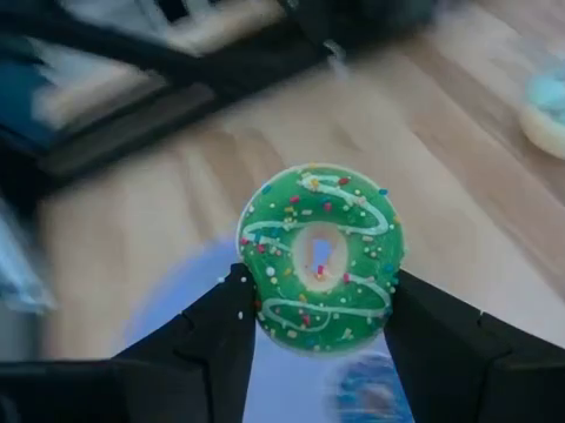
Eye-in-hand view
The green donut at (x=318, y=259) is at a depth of 9.5 centimetres.
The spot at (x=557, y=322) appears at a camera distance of 21.1 centimetres.
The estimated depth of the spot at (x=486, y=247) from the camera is 24.3 centimetres.
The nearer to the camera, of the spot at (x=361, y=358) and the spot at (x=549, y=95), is the spot at (x=361, y=358).
